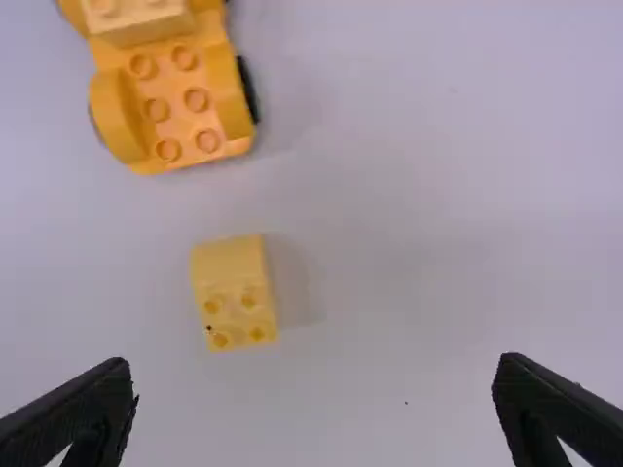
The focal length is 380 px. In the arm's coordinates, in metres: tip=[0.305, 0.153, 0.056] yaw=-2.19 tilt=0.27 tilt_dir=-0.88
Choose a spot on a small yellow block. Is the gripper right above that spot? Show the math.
Small yellow block: pixel (236, 293)
Going straight down, the gripper lands at: (302, 272)
Error right in the picture ≈ -0.029 m
Error up in the picture ≈ 0.000 m
Picture right, in the arm's axes = (cos(yaw), sin(yaw)) = (cos(-2.19), sin(-2.19)) = (-0.580, -0.814)
Picture up, in the arm's axes = (-sin(yaw), cos(yaw)) = (0.814, -0.580)
Move = error right · picture right + error up · picture up = -0.029 · (-0.580, -0.814) + 0.000 · (0.814, -0.580) = (0.017, 0.024) m
Target = tip + move = (0.305, 0.153) + (0.017, 0.024) = (0.322, 0.177) m
Length of the move = √(0.017² + 0.024²) = 0.029 m
Lined up (within 0.02 m)? 0.029 ≥ 0.02, so no
